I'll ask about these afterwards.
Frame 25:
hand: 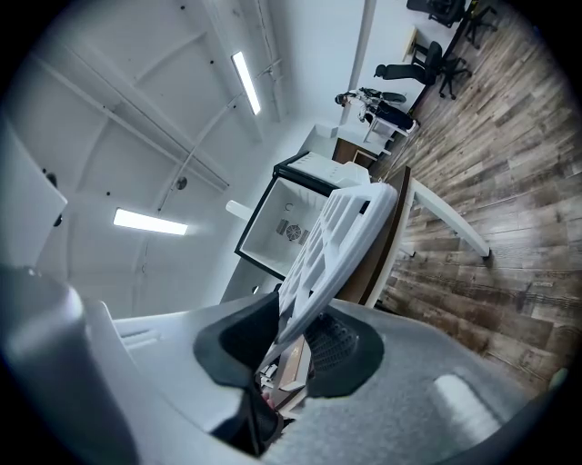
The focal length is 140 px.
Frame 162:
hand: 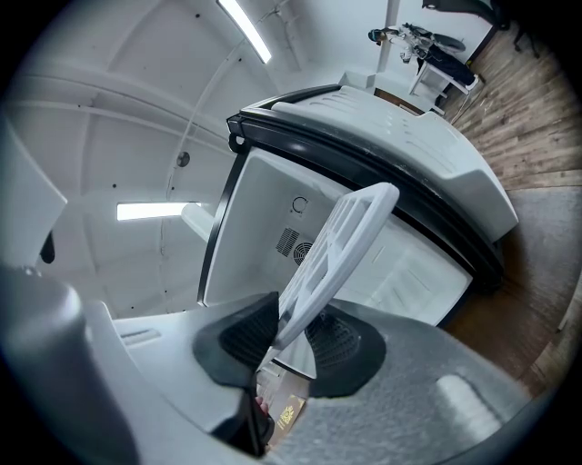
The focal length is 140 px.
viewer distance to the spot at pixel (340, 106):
0.7 feet.
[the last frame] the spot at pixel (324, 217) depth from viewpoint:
1.2 feet.
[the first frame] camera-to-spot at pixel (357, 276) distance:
1.5 feet.
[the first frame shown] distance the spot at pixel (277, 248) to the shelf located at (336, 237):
2.3 feet.
